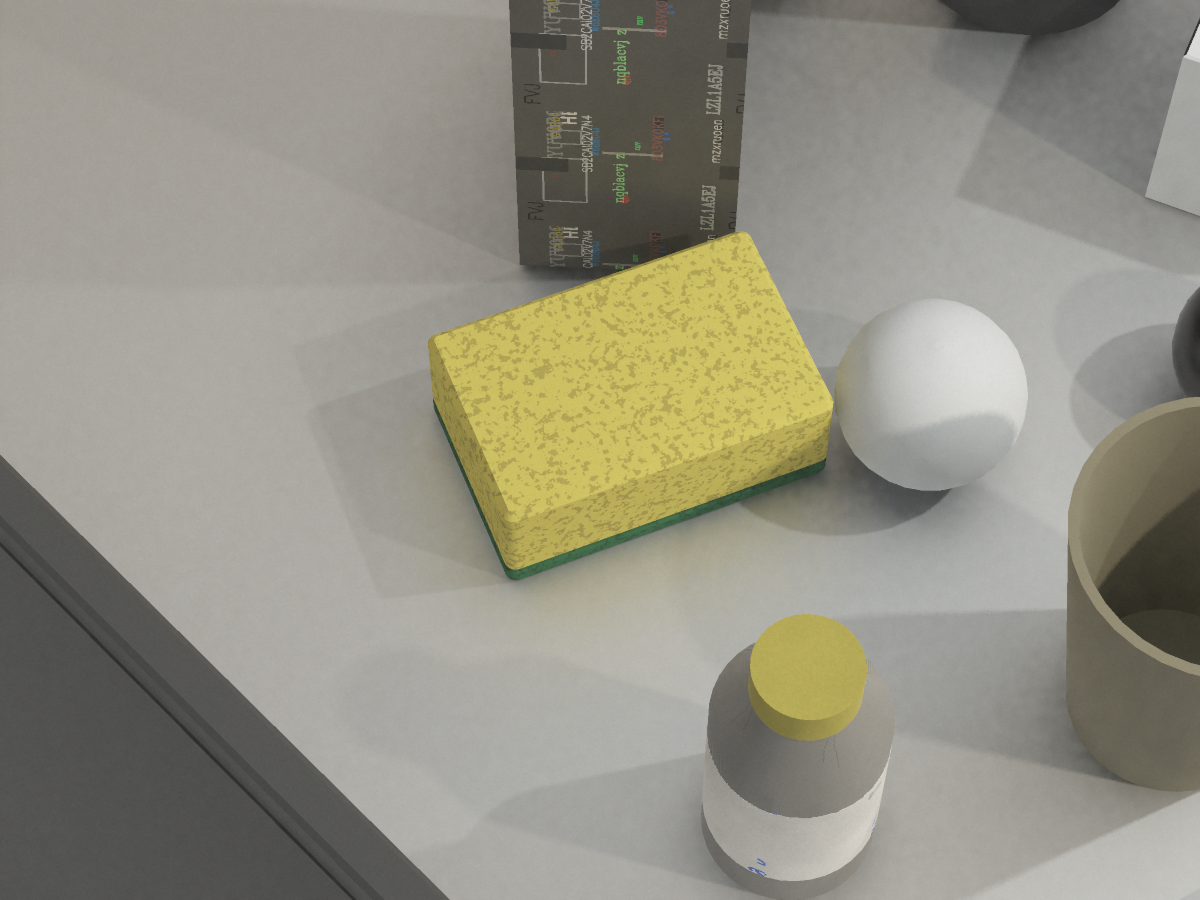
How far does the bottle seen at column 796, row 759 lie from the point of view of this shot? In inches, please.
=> 32.3 inches.
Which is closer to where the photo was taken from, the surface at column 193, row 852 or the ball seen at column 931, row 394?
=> The surface at column 193, row 852.
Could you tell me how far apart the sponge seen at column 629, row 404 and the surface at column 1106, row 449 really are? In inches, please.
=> 5.9 inches.
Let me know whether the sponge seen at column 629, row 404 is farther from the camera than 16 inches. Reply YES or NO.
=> YES.
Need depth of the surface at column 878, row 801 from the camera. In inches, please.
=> 34.0 inches.
